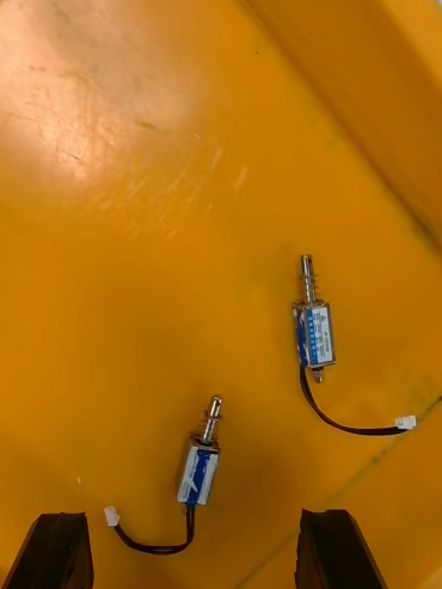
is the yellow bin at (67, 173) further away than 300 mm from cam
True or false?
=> False
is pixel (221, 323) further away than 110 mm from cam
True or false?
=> True
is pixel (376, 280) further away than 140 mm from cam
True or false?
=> True
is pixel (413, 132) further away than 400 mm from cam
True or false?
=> False
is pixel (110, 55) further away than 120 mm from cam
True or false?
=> True
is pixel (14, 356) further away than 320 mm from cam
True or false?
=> False
